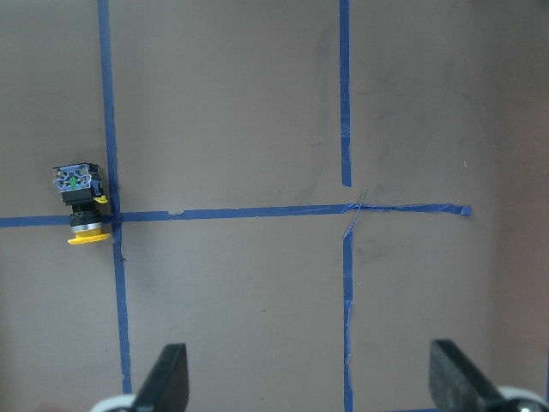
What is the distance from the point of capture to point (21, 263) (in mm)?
413

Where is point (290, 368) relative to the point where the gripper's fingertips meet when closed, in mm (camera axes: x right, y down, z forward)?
(4, 119, 275)

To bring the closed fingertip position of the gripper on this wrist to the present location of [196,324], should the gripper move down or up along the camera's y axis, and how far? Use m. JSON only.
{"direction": "down", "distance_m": 0.068}

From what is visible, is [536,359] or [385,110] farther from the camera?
[536,359]

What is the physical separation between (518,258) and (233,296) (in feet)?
1.030

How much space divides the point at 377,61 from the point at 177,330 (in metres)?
0.351

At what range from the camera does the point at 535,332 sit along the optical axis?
0.445 metres

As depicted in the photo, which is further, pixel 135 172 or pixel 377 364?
pixel 377 364

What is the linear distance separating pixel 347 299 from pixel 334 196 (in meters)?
0.113

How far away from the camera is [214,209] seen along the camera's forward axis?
416 mm

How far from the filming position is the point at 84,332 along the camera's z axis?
1.386ft

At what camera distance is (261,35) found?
400mm

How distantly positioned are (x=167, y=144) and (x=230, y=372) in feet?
0.827

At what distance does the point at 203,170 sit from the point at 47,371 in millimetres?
274

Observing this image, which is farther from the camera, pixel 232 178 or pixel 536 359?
pixel 536 359

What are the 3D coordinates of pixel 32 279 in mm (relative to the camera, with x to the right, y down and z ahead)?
(-254, 75, 415)

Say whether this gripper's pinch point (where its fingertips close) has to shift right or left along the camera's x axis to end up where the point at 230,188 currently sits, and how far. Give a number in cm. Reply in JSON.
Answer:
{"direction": "left", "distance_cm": 5.9}

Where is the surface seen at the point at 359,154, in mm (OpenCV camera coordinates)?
(88, -55, 417)

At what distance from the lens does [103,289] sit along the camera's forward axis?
1.374 ft

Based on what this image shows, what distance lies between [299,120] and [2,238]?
0.331 meters

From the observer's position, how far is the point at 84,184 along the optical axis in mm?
379

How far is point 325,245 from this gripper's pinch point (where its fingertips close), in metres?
0.268

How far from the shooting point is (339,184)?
0.419m

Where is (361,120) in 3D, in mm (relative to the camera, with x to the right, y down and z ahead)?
(89, -90, 413)

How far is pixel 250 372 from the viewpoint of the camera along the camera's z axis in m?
0.434
